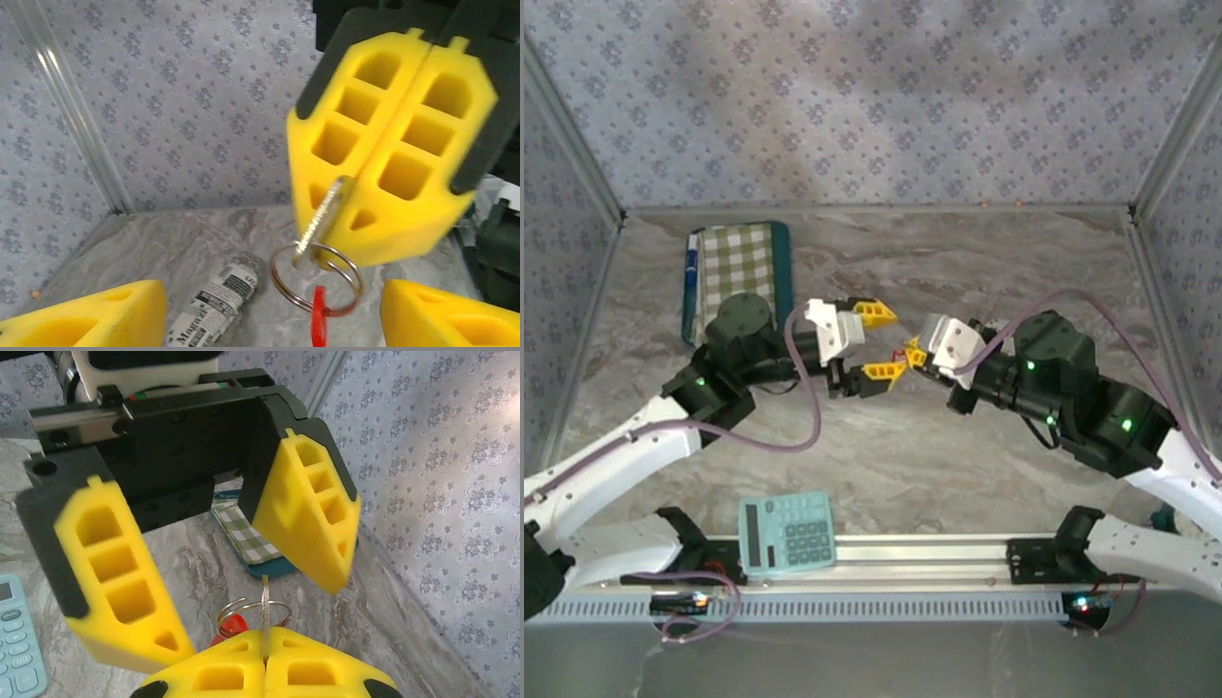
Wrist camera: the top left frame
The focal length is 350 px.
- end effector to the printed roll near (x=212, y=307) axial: 28.0 cm
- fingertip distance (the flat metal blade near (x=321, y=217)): 3.1 cm
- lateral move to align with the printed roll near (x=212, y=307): Left by 8.1 cm
